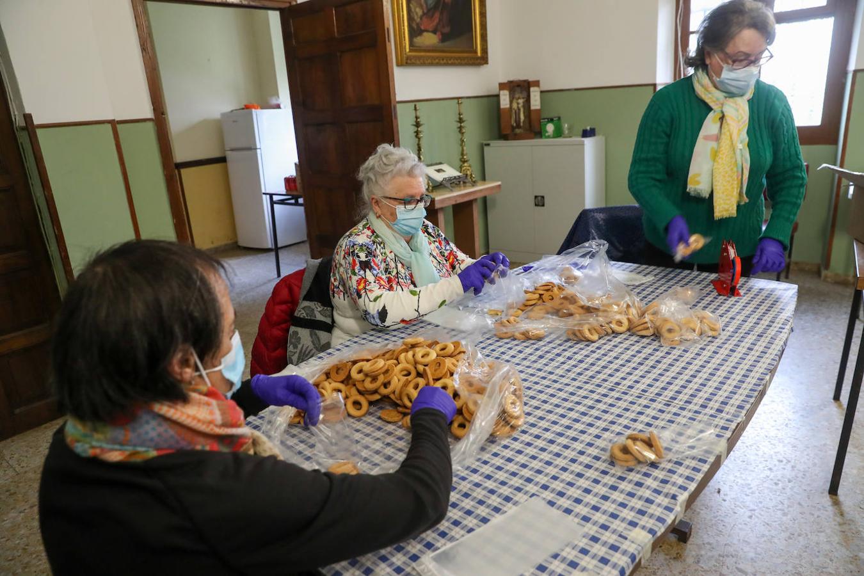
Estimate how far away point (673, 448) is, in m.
1.069
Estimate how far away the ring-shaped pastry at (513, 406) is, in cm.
119.7
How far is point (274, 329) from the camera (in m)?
1.950
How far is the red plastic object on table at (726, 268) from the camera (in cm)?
186.4
